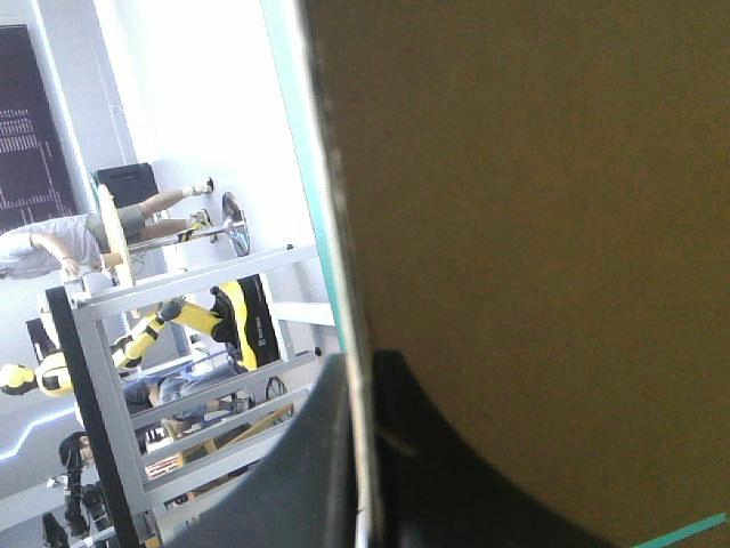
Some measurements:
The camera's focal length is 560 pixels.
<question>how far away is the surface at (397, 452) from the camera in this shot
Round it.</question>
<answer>Around 8 centimeters.</answer>
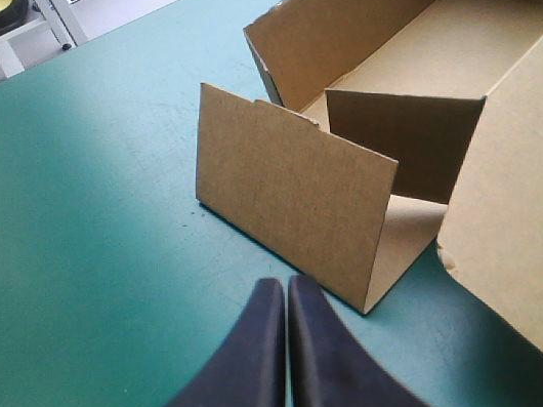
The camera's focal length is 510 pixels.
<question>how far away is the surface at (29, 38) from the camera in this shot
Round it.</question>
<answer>Around 306 centimeters.</answer>
